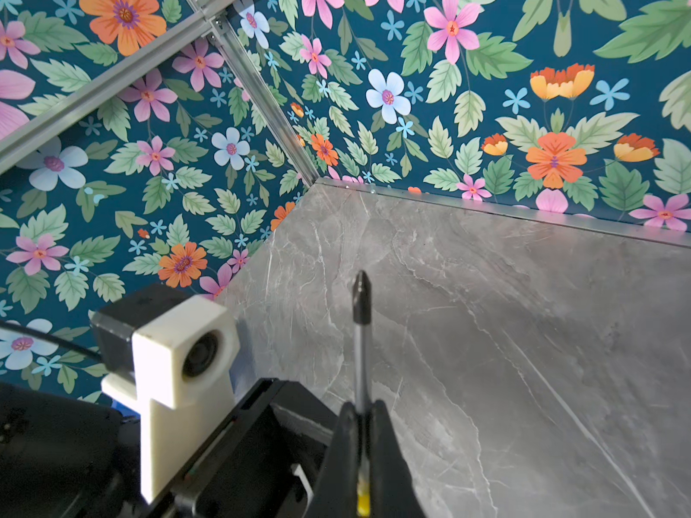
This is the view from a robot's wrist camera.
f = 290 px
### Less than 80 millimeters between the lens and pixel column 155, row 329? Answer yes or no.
no

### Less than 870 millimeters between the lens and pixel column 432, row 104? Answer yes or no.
yes

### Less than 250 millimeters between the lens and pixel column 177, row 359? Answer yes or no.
yes

